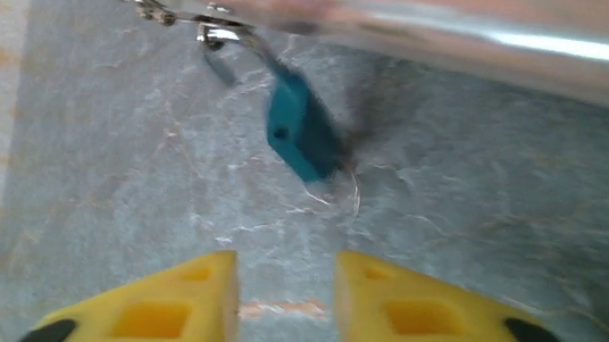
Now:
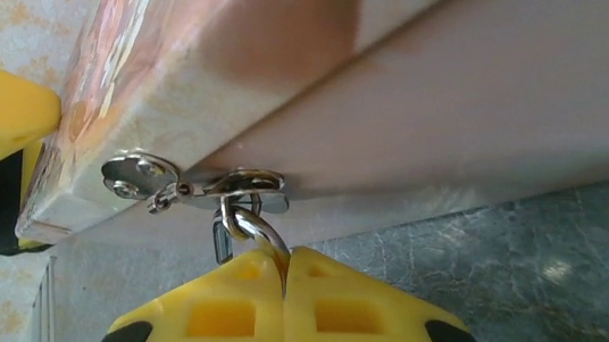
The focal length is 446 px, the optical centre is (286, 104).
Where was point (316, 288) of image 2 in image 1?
on the gripper
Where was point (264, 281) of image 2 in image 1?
on the gripper
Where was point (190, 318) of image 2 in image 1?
on the gripper
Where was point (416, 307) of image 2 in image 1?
on the gripper
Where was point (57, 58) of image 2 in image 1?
out of view
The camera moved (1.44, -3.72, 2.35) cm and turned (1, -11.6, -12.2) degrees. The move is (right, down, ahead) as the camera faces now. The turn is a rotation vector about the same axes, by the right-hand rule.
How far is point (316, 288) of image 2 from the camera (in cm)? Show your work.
Same point in image 1: it moves with the camera, so can't triangulate
Depth by eye ≈ 7.3 cm
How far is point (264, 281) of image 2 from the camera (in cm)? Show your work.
Same point in image 1: it moves with the camera, so can't triangulate
Depth by eye ≈ 7.7 cm
